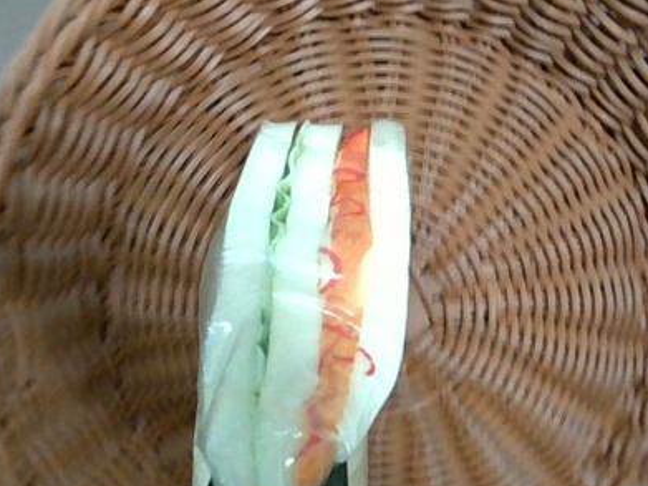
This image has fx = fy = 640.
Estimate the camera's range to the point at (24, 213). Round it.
About 9 in from the camera.
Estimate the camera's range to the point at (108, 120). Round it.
About 9 in from the camera.
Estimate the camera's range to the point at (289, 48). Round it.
About 10 in from the camera.
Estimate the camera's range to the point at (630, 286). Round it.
About 10 in from the camera.
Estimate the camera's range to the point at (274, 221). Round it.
About 7 in from the camera.
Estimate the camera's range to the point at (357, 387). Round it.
About 6 in from the camera.
